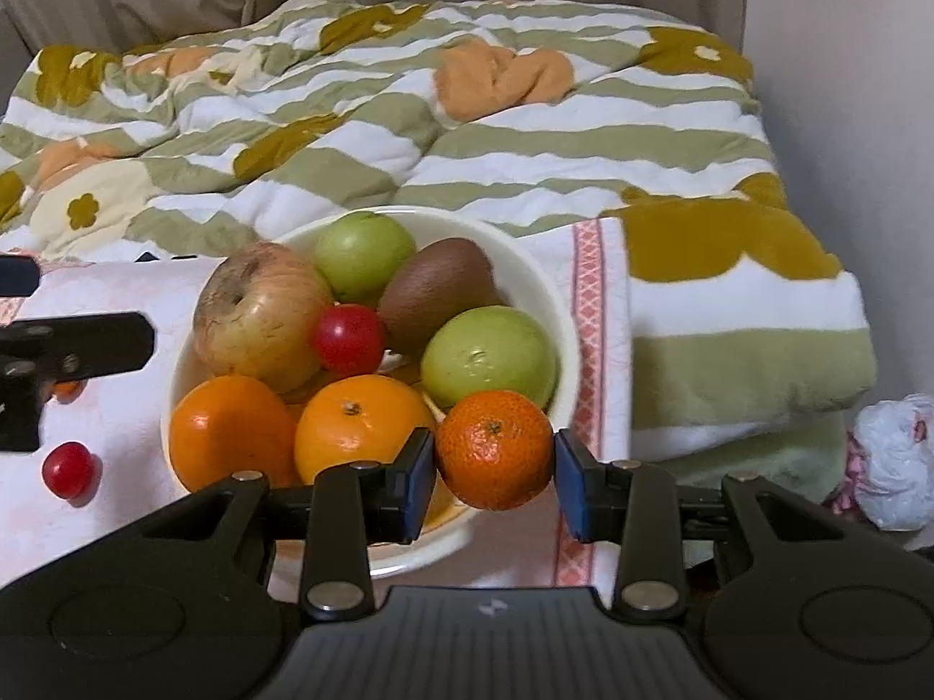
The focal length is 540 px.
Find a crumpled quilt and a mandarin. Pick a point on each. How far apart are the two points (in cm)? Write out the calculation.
Crumpled quilt: pixel (412, 124), depth ≈ 70.5 cm
Mandarin: pixel (494, 451), depth ≈ 13.1 cm
Gap across the image ≈ 31.6 cm
Depth gap = 70.5 − 13.1 = 57.4 cm
Straight-line distance = √(gap across the image² + depth gap²) = √(31.6² + 57.4²) = 65.5 cm
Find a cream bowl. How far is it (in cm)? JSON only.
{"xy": [559, 311], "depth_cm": 24.1}
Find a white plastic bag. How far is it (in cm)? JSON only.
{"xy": [904, 462], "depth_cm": 44.9}
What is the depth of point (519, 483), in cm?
13.1
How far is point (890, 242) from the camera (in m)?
0.57
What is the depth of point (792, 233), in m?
0.41
